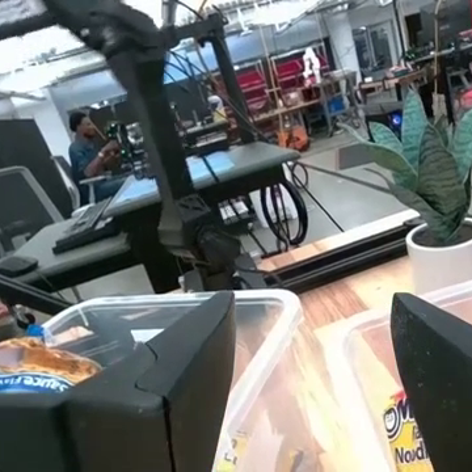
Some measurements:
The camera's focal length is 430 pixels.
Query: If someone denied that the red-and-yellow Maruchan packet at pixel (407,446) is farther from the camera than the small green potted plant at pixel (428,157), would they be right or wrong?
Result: right
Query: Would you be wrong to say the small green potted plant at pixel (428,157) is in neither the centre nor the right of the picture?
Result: yes
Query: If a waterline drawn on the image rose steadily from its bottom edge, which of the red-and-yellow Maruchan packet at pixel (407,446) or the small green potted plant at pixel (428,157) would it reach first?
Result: the red-and-yellow Maruchan packet
